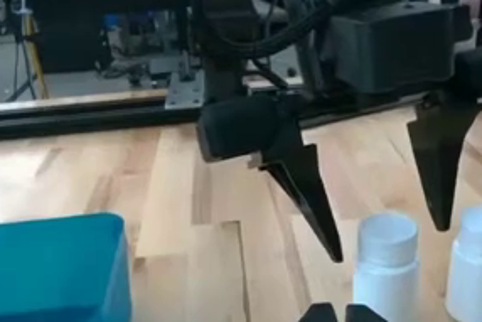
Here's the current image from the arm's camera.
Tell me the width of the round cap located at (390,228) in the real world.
The width of the round cap located at (390,228) is 33 mm.
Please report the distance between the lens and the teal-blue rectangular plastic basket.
In camera coordinates, the teal-blue rectangular plastic basket has a depth of 382 mm.
